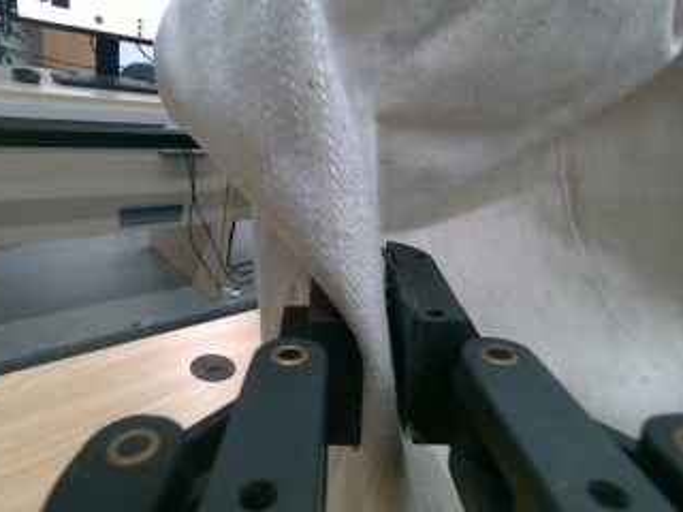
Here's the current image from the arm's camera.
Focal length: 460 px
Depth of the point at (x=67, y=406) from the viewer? around 0.41m
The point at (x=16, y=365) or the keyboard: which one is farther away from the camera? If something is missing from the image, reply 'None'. the keyboard
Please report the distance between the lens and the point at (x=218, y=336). around 0.56m
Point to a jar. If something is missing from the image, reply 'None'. None
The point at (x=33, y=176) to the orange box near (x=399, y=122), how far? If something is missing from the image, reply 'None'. None
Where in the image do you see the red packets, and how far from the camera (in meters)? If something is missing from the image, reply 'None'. None
